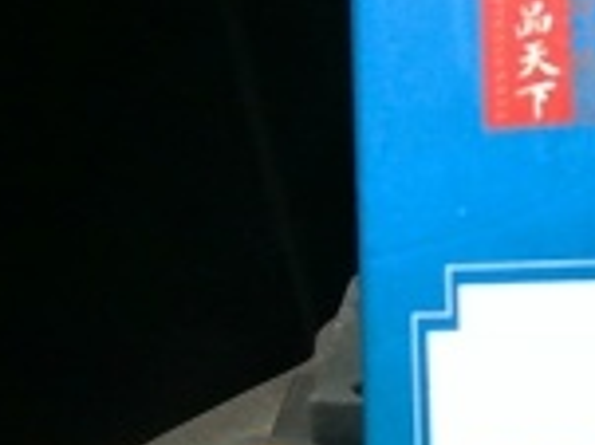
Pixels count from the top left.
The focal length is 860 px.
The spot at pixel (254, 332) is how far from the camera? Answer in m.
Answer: Looks like 1.670 m.
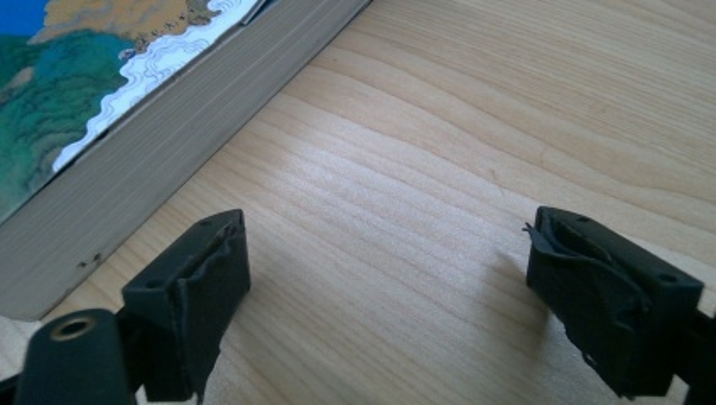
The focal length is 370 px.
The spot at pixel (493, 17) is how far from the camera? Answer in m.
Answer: Looks like 0.163 m.
